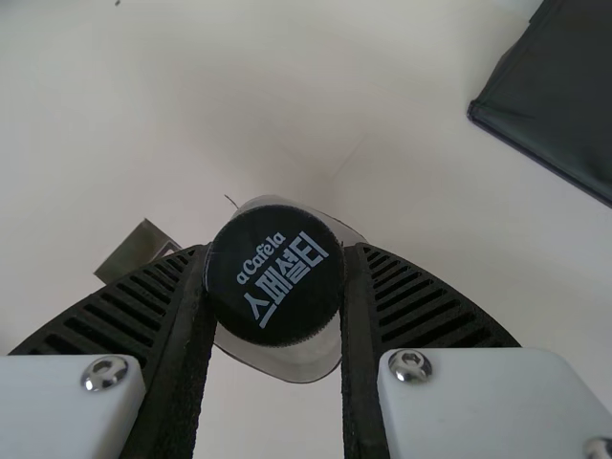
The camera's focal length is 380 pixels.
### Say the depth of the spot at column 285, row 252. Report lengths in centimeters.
10 centimeters

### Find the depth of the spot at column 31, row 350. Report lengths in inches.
3 inches

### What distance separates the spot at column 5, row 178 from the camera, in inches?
13 inches

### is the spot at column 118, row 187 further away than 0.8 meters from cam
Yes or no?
no

